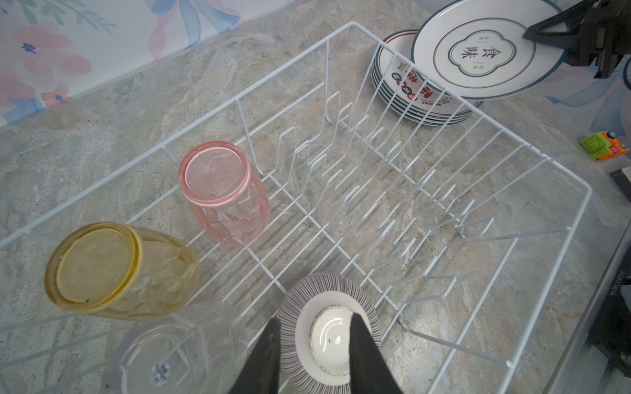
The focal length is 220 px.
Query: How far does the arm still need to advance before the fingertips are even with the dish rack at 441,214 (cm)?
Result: 22.5 cm.
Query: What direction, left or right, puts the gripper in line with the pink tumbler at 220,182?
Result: Left, I think.
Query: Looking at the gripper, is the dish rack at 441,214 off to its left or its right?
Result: Right, I think.
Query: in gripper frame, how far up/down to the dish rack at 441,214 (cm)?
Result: Move 7.6 cm down.
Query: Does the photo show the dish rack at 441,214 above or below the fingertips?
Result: The dish rack at 441,214 appears above the fingertips in the photo.
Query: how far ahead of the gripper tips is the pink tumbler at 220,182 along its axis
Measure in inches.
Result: 4.8 in ahead.
